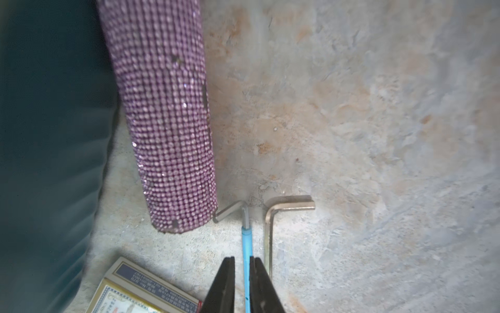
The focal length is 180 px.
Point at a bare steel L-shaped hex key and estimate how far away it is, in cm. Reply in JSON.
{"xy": [268, 236], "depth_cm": 12.0}
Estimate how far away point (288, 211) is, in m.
0.115
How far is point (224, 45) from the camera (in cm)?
9.1
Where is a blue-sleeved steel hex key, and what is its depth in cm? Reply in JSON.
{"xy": [247, 244], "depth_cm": 11.9}
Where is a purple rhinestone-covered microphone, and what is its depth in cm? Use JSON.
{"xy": [168, 122], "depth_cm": 7.1}
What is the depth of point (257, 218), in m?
0.116
